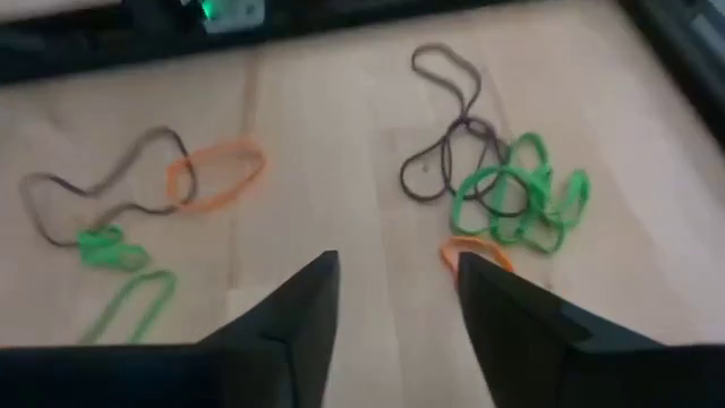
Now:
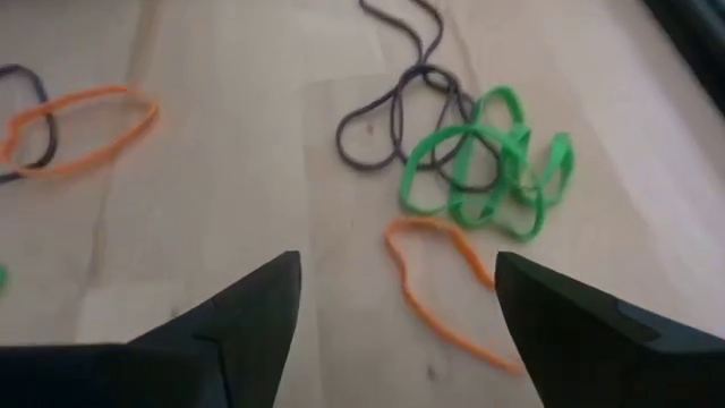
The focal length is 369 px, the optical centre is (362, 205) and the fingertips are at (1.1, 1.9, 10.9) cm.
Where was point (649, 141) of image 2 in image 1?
[656, 174]
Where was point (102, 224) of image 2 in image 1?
[234, 245]
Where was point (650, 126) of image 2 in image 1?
[658, 162]
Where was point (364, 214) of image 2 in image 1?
[423, 235]
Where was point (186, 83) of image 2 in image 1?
[284, 135]
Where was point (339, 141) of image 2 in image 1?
[402, 178]
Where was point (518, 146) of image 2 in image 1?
[542, 182]
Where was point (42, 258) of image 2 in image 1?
[196, 268]
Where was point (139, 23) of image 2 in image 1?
[245, 88]
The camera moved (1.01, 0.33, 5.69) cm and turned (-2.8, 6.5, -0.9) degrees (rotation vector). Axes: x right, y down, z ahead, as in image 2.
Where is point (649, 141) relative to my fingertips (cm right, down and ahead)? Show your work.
In image 1: (656, 174)
Lens distortion: small
Corrected for the turn = (656, 174) rotated by (2.8, -6.5, 0.9) degrees = (595, 163)
Parallax in x = 595 - 649 = -54 px
Pixels from centre = 595 - 362 = 233 px
Depth = (focal length * move right - pixels from centre * move ahead) / parallax = (369 * 1.01 - 233 * 5.69) / (-54) = (372.69 - 1325.77) / (-54) = -953.08 / (-54) = 17.6 cm
Right of the camera ~ 13.8 cm
Down from the camera ~ -3.2 cm
Offset = (right, down, depth) - fingertips = (13.8, -3.2, 17.6) - (1.1, 1.9, 10.9) = (12.7, -5.1, 6.7) cm
Is that point where the fingertips would close? no
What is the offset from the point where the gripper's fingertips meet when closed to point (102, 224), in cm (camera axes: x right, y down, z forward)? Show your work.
In image 1: (234, 245)
Lens distortion: small
Corrected for the turn = (234, 245) rotated by (2.8, -6.5, 0.9) degrees = (185, 226)
Parallax in x = 185 - 102 = 83 px
Pixels from centre = 185 - 362 = -177 px
Depth = (focal length * move right - pixels from centre * move ahead) / parallax = (369 * 1.01 - (-177) * 5.69) / 83 = (372.69 - (-1007.13)) / 83 = 1379.82 / 83 = 16.6 cm
Right of the camera ~ -11.9 cm
Down from the camera ~ 0.9 cm
Offset = (right, down, depth) - fingertips = (-11.9, 0.9, 16.6) - (1.1, 1.9, 10.9) = (-13.0, -1.0, 5.7) cm
Is that point where the fingertips would close? no
